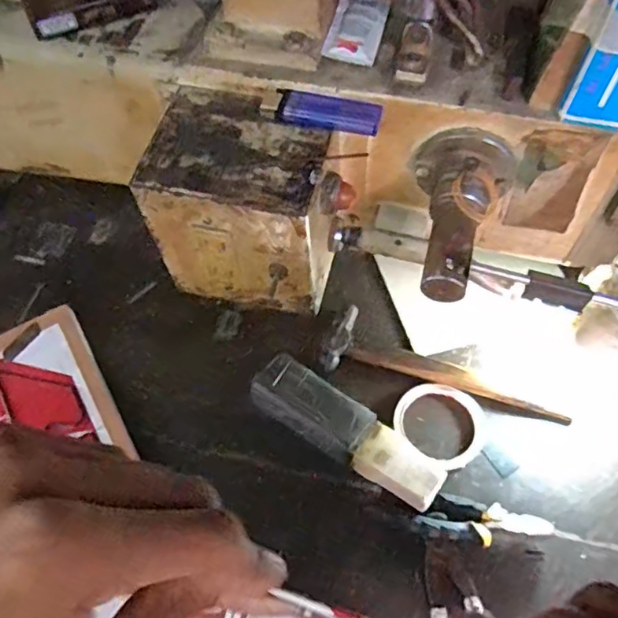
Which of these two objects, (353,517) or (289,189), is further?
(353,517)

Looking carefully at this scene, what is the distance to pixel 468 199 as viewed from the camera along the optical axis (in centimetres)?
39.2

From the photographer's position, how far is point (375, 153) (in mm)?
438

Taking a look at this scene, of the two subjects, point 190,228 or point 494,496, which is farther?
point 494,496

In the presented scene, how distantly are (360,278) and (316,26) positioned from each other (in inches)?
13.33

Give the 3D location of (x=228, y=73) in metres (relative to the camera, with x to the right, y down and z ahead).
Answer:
(-0.056, -0.163, 0.407)

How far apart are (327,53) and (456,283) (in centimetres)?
18.3

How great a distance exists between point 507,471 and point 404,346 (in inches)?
6.63

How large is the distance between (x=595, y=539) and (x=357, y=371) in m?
0.280

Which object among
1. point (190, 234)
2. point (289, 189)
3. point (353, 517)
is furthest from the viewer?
point (353, 517)

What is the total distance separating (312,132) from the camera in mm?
391

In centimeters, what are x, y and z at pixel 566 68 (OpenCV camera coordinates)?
(15.5, -14.4, 34.9)

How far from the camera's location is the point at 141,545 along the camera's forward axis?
0.529 feet

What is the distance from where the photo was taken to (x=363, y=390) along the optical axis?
2.043ft

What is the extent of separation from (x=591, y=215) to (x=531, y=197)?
47 mm

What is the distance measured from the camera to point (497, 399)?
0.599m

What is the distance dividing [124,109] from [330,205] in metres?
0.196

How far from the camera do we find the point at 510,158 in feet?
1.323

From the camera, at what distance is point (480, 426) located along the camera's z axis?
1.982 feet

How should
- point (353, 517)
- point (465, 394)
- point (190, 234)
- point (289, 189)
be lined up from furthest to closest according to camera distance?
point (465, 394), point (353, 517), point (190, 234), point (289, 189)

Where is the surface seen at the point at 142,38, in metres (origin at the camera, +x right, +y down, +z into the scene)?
(-0.122, -0.198, 0.431)

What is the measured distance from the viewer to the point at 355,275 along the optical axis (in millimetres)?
691
